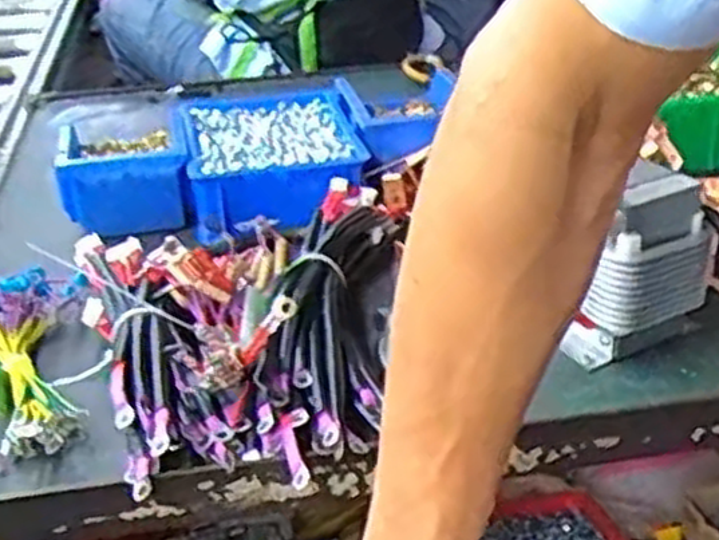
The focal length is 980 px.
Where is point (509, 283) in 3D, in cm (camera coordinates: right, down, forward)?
(5.8, 0.5, 37.5)

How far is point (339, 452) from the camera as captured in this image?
53.5 centimetres

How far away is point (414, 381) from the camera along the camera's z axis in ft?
1.325

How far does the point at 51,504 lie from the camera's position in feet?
1.725

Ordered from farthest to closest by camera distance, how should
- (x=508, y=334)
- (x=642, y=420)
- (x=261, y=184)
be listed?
(x=261, y=184), (x=642, y=420), (x=508, y=334)

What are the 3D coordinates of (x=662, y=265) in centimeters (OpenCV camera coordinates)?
(19.0, -0.2, 60.9)

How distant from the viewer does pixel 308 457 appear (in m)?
0.542

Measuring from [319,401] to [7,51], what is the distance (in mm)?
1135

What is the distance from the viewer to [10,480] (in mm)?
541

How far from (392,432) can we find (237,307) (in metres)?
0.266

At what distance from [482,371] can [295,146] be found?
494 millimetres

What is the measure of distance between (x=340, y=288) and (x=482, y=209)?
33.1 centimetres

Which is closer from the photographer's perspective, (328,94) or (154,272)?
(154,272)

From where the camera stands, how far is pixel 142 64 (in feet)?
5.536

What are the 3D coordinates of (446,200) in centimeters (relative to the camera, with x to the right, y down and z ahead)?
(3.3, -2.6, 36.9)

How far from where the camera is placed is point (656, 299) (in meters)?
0.613

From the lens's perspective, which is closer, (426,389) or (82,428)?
(426,389)

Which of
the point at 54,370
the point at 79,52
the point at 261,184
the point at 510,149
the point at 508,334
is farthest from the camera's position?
the point at 79,52

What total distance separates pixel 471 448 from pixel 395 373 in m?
0.045

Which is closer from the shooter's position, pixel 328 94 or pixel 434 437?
pixel 434 437

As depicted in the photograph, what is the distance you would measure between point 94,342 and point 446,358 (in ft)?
1.141

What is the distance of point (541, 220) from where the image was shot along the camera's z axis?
36.6cm

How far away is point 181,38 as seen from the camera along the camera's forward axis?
69.16 inches
